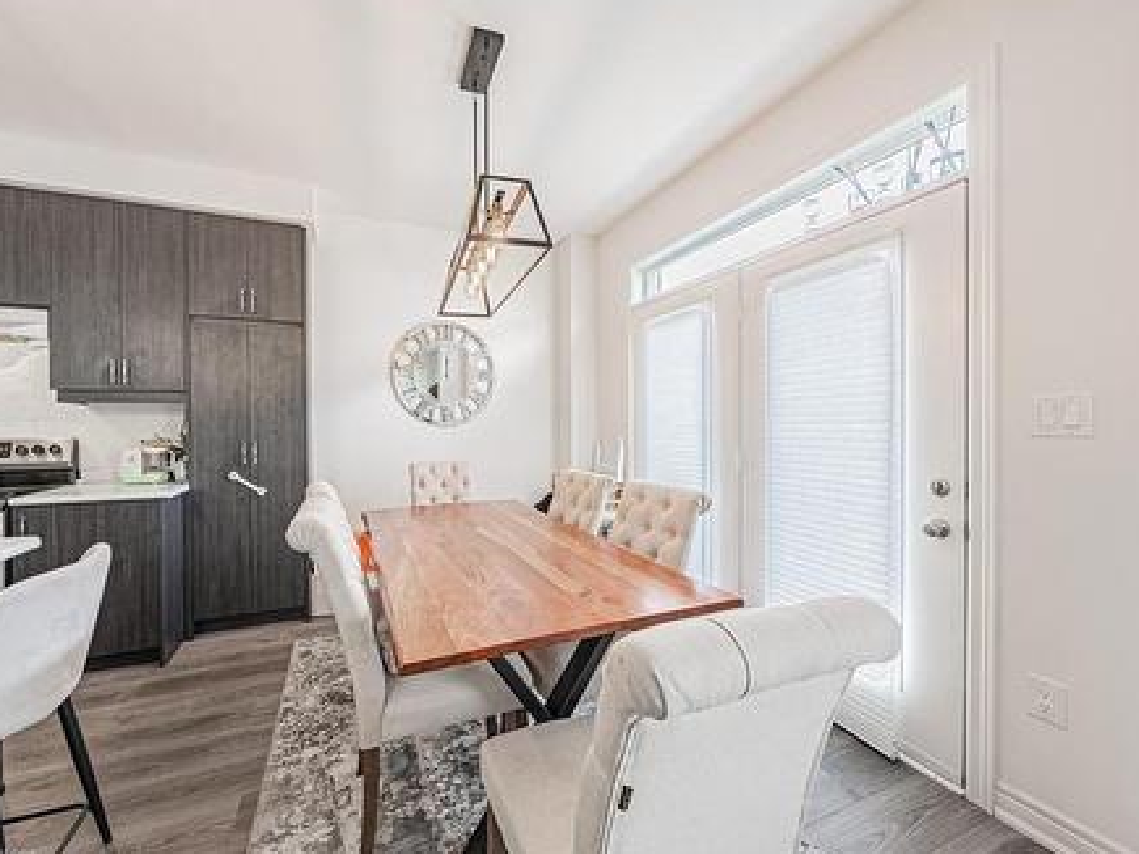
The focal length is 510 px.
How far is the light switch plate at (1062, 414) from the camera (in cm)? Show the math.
Endpoints: (1031, 414), (1093, 414)
Physical span ≈ 17.6 cm
Span in pixels = 1093 − 1031 = 62 px
Distance = focal length × physical span ÷ span in pixels = 510 × 17.6 ÷ 62 = 144.8 cm
